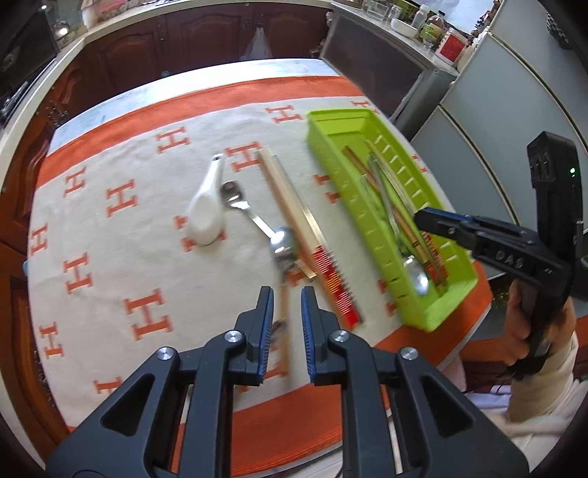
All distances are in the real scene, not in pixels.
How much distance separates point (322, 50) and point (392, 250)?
1128 millimetres

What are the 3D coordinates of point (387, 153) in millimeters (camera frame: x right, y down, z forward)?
(150, -117, 304)

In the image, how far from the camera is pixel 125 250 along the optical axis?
8.07 inches

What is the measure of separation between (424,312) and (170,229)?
27.8 cm

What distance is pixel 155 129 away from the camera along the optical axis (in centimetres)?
27.6

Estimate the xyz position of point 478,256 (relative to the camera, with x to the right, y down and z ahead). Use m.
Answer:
(0.130, 0.017, 0.113)

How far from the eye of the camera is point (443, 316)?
186mm

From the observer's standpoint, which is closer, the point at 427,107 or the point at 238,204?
the point at 238,204

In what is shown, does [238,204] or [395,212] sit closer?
[238,204]

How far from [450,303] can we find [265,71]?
0.510 m

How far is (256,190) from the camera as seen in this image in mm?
261

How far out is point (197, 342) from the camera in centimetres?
18.6

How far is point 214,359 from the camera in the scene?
0.205ft

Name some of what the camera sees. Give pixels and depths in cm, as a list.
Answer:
- metal spoon [257,220]: 24.6 cm
- green utensil tray [433,313]: 20.9 cm
- orange-and-cream cloth [110,257]: 19.8 cm
- white ceramic spoon [205,209]: 22.4 cm
- wooden-handled spoon [283,316]: 21.0 cm

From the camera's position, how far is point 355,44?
67.5 centimetres

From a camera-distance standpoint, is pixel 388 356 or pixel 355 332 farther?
pixel 355 332

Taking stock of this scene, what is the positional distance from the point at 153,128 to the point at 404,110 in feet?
2.508

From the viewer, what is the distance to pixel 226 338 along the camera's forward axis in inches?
2.93
